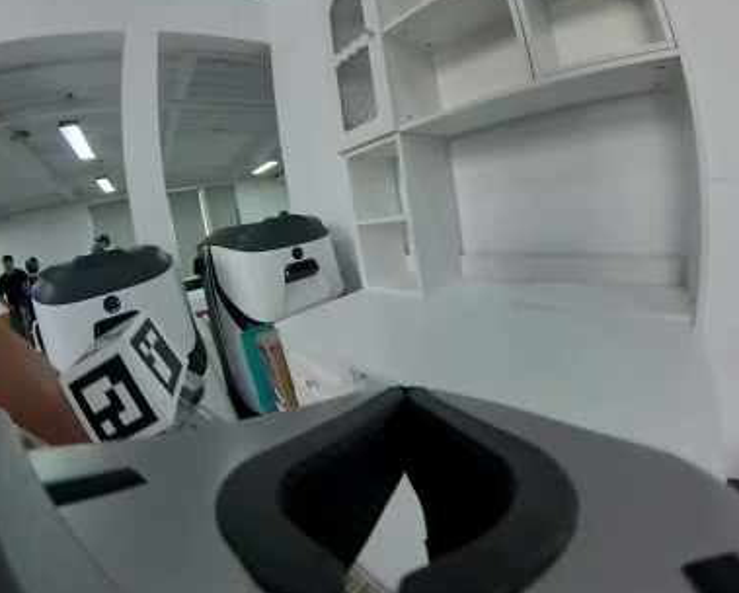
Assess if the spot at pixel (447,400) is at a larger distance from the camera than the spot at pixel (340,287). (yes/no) no
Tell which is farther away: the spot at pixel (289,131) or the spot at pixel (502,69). spot at pixel (289,131)
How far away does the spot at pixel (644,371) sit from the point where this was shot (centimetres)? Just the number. 35
